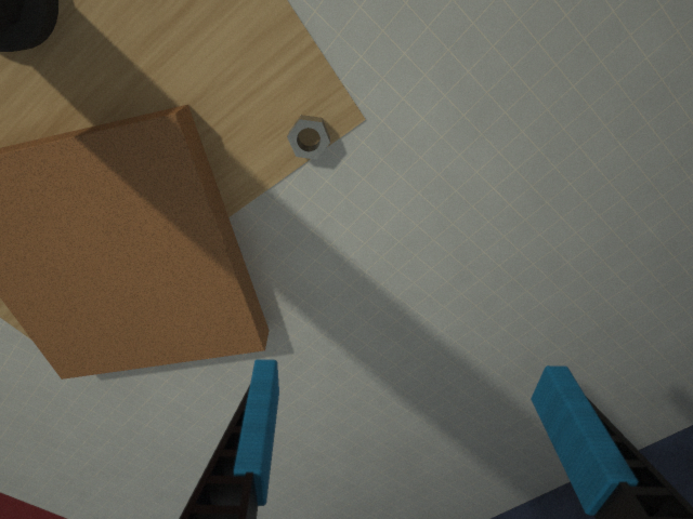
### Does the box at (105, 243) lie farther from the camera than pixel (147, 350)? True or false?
False.

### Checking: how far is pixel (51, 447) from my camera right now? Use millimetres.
598 mm.

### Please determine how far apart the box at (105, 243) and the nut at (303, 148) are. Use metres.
0.207 m.

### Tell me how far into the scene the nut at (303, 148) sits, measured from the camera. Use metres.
0.365 m.

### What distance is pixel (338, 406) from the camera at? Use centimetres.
56.1 cm.

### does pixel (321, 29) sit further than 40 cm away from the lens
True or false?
False.

